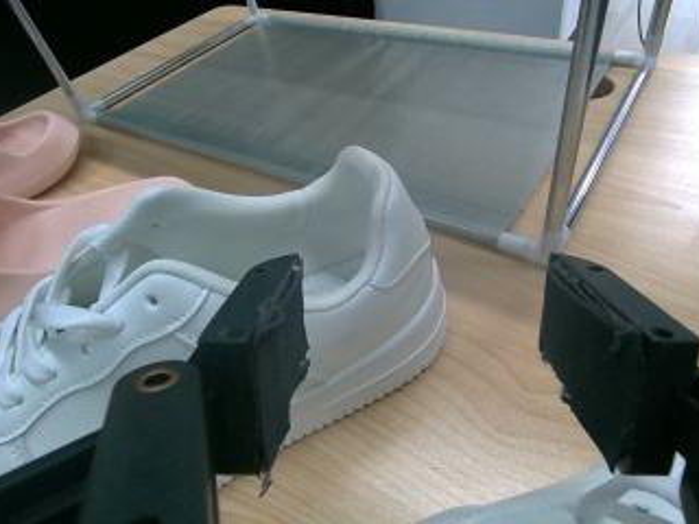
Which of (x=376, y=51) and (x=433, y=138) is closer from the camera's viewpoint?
(x=433, y=138)

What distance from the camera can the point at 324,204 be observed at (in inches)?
8.95

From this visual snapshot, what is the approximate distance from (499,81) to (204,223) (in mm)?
315

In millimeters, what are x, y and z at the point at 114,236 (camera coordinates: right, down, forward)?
(-92, -10, 194)

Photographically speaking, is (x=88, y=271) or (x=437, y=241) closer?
(x=88, y=271)

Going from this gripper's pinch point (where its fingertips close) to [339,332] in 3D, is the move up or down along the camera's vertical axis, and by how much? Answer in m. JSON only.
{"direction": "down", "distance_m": 0.021}

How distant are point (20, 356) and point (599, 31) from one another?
24.8 cm

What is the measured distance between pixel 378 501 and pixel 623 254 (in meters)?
0.190

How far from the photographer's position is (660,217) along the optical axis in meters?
0.275

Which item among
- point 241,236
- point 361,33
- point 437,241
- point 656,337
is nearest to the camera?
point 656,337

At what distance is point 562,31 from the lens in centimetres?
159.0

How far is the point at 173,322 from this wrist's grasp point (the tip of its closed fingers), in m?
0.094

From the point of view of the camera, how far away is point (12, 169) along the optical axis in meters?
0.399

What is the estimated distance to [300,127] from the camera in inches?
16.36

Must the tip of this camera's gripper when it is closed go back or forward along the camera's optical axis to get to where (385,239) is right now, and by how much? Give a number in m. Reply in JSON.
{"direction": "forward", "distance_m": 0.073}

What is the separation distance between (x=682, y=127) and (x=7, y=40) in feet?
3.350

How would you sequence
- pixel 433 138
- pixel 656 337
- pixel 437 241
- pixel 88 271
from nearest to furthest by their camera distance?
1. pixel 656 337
2. pixel 88 271
3. pixel 437 241
4. pixel 433 138

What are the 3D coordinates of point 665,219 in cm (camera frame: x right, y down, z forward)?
(19.1, -2.6, 27.3)

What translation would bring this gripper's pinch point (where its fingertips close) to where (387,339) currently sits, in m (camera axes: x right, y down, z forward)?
(0.000, 0.027, 0.091)

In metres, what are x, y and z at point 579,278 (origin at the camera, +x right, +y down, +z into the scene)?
(0.043, 0.003, 0.086)

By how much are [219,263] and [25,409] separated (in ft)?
0.296

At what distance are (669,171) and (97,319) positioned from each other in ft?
1.106

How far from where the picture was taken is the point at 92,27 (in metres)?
0.976

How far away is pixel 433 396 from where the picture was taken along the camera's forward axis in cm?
22.5

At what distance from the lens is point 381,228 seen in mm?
184

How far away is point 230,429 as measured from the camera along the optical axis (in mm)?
72

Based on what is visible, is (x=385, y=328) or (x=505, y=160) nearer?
(x=385, y=328)
